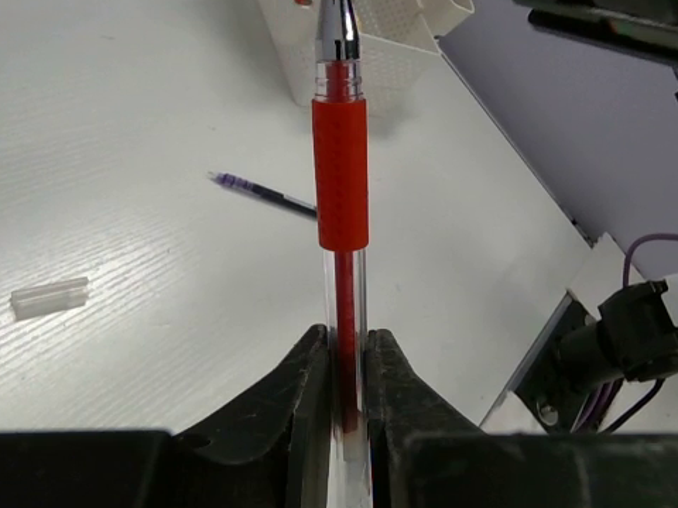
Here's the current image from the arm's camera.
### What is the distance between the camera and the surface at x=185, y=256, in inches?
Estimated at 16.1 inches.

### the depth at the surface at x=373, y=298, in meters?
0.490 meters.

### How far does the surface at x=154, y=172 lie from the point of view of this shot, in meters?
The depth is 0.428 meters.

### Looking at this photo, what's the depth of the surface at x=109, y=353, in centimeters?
Close to 34.6 centimeters.

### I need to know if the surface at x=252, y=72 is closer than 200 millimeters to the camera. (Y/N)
N

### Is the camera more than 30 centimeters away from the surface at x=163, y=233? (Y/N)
Y

